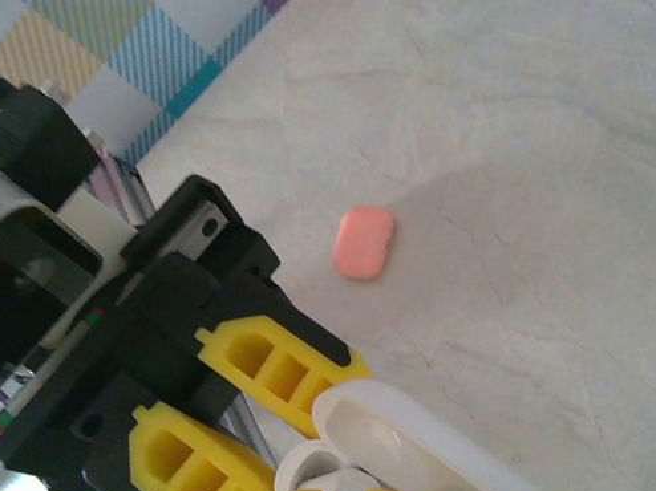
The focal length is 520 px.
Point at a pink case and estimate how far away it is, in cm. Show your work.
Location: (363, 242)
Edge pixels: (354, 278), (372, 206)
Size in the image = sqrt((372 - 354)**2 + (278 - 206)**2) = 74 px
True size ~ 6.0 cm
Distance = focal length * true size / size in the image = 520 * 6.0 / 74 = 42.2 cm
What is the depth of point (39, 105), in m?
0.095
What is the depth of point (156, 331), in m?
0.144
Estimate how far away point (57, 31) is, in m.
0.531
